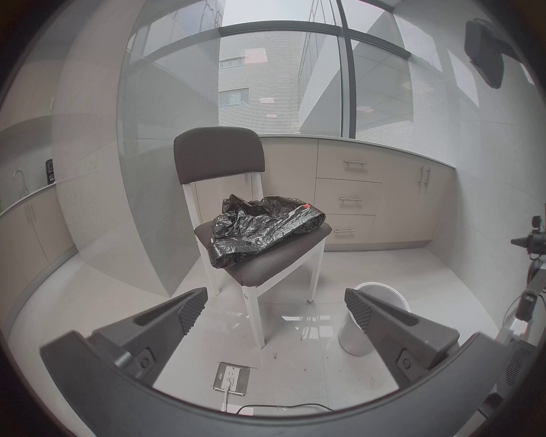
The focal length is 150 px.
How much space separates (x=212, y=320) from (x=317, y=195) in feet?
2.885

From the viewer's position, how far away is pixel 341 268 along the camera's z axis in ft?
2.969

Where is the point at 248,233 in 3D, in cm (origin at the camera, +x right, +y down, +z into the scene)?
(-6.6, 3.9, 38.8)

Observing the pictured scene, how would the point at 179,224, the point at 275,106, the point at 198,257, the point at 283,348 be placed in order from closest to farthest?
the point at 283,348
the point at 179,224
the point at 198,257
the point at 275,106

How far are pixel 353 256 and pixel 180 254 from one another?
119.5cm

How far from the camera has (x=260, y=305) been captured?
2.226 feet

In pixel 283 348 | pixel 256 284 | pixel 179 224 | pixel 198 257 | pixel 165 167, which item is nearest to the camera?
pixel 256 284

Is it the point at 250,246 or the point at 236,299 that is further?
the point at 236,299

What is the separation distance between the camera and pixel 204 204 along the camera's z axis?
92.0 cm

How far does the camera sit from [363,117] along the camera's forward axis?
3.468 ft

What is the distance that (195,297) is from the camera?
78 millimetres

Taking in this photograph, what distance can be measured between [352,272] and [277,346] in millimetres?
651

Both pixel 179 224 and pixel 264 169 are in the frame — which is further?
pixel 179 224

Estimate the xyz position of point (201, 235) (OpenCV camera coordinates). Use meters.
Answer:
(-0.242, 0.058, 0.466)

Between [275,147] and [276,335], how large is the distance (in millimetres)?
921

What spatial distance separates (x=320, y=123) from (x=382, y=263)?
1.289 metres

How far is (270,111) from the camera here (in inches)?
45.73

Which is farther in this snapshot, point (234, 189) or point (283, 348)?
point (234, 189)

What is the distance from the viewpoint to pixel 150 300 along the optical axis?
1.998 feet

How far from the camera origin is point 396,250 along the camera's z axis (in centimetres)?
102.9

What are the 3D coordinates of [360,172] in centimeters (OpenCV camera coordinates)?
(51.9, -27.6, 77.8)

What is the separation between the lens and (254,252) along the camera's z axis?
0.328 metres

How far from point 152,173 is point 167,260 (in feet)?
1.469
